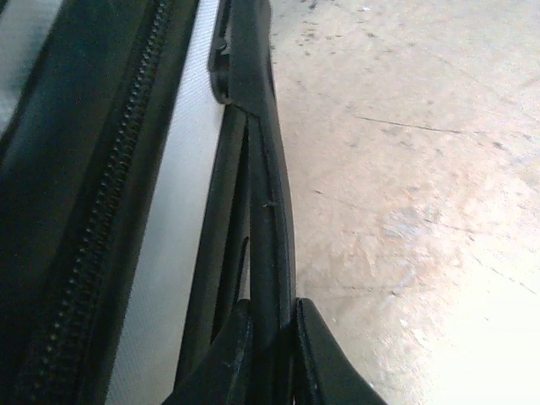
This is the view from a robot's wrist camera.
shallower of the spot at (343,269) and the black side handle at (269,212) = black side handle at (269,212)
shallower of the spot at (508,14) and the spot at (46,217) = spot at (46,217)
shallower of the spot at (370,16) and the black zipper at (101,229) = black zipper at (101,229)
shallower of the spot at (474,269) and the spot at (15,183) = spot at (15,183)
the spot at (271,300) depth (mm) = 82
